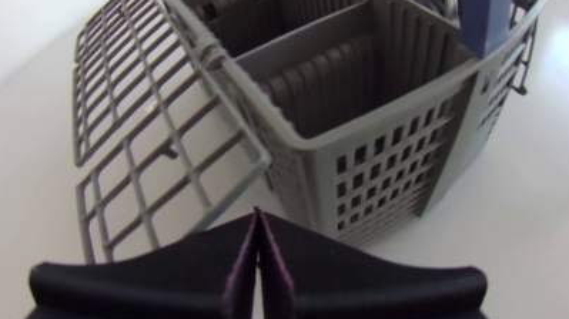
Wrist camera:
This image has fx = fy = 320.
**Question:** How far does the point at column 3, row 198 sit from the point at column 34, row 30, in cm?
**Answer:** Looks like 36 cm.

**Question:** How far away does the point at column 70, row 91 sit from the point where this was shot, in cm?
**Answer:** It's roughly 33 cm from the lens.

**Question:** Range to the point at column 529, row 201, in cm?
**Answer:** Close to 17 cm.

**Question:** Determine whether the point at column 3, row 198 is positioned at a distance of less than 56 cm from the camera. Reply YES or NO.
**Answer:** YES

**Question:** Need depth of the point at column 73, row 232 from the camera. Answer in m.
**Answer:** Depth: 0.21 m.

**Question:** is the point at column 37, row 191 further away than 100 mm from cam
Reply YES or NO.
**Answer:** YES

